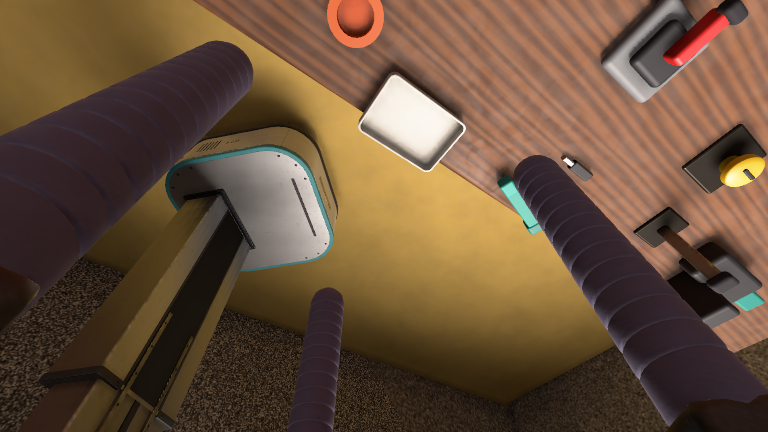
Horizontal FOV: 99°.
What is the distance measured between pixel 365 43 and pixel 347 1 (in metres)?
0.049

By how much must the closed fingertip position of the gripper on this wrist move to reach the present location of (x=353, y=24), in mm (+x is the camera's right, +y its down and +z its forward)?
(-31, -223, 262)

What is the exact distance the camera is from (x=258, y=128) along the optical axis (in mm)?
1148

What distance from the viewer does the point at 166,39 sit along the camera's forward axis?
41.58 inches

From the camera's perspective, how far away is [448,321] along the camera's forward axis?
1970mm

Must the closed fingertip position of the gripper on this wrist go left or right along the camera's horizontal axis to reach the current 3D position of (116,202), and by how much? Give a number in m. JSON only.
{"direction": "left", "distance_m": 0.033}

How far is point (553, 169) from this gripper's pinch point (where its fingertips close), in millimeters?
71

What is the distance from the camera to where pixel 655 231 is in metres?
0.604

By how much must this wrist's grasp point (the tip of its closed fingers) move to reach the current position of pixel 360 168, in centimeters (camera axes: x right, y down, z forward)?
(-8.9, -18.4, 120.8)

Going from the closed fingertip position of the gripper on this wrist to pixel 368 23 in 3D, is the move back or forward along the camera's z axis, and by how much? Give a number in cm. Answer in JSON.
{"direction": "forward", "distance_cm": 26.2}

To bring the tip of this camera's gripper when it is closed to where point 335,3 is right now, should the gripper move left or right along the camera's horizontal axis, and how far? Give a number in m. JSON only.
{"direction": "left", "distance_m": 0.049}

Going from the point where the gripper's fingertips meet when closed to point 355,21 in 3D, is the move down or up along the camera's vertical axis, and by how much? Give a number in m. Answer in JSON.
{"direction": "up", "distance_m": 0.226}

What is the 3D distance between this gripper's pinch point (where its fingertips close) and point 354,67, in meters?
0.346

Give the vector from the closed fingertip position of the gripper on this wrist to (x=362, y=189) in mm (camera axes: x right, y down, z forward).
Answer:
(-85, -103, 1268)

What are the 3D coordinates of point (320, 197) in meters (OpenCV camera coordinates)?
(-0.216, -0.063, 1.125)

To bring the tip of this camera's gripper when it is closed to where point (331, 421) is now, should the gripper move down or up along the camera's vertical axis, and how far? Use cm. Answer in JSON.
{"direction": "down", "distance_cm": 8.7}

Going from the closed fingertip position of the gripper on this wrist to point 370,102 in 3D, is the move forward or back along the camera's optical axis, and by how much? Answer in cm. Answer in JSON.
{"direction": "forward", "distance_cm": 31.2}

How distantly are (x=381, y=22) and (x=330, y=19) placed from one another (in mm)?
60

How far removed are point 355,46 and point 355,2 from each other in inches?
1.84

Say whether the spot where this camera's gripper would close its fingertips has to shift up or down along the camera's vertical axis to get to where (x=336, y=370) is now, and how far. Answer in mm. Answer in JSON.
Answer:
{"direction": "down", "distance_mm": 75}
